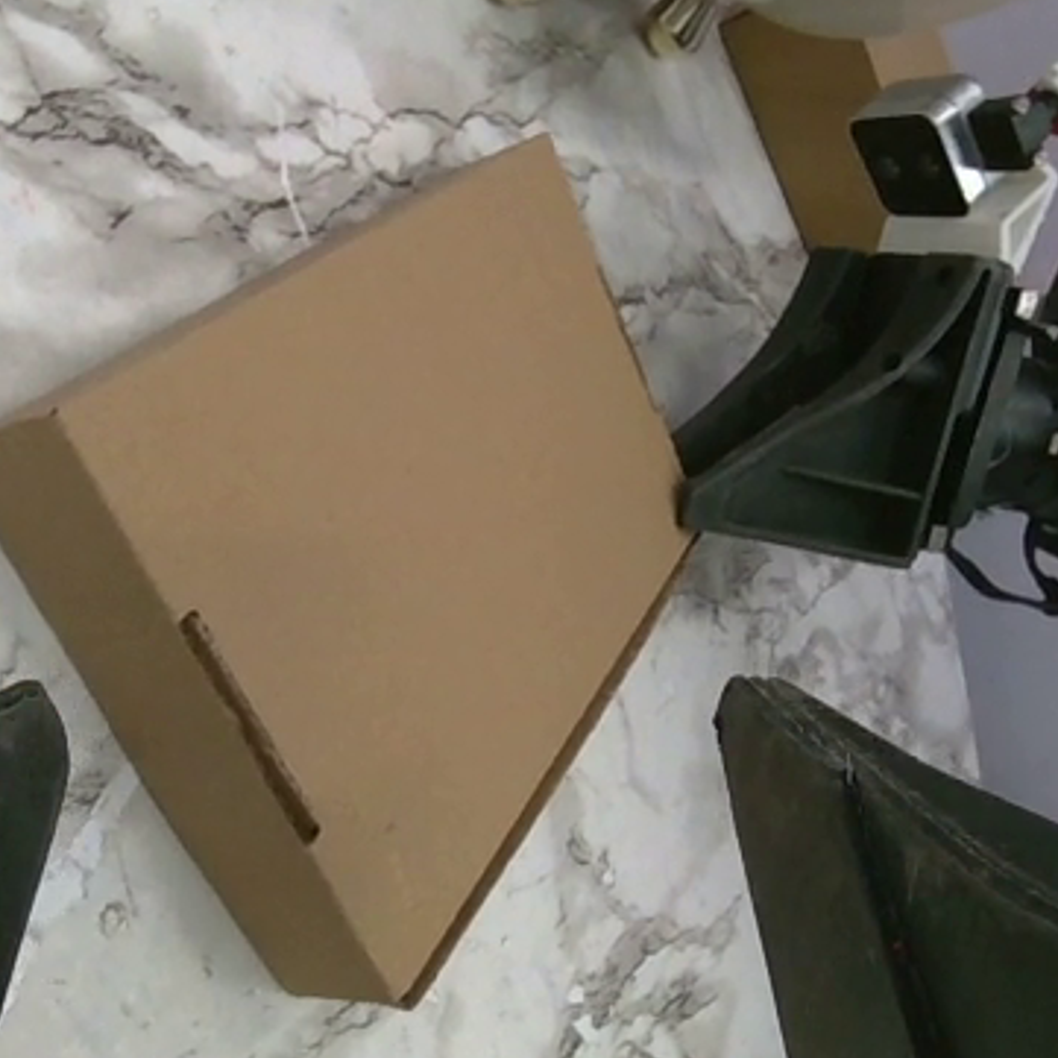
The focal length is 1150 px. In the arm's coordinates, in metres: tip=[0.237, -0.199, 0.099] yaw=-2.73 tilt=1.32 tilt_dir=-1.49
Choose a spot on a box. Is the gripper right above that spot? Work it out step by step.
Box: at (350, 543)
Spot straight below the gripper: (9, 757)
Error right in the picture ≈ 0.051 m
Error up in the picture ≈ 0.045 m
Picture right, in the arm's axes = (cos(yaw), sin(yaw)) = (cos(-2.73), sin(-2.73)) = (-0.916, -0.400)
Picture up, in the arm's axes = (-sin(yaw), cos(yaw)) = (0.400, -0.916)
Move = error right × picture right + error up × picture up = 0.051 × (-0.916, -0.400) + 0.045 × (0.400, -0.916) = (-0.029, -0.062) m
Target = tip + move = (0.237, -0.199) + (-0.029, -0.062) = (0.208, -0.261) m
Distance to move = √((-0.029)² + (-0.062)²) = 0.068 m
Lined up (within 0.02 m)? 0.068 ≥ 0.02, so no
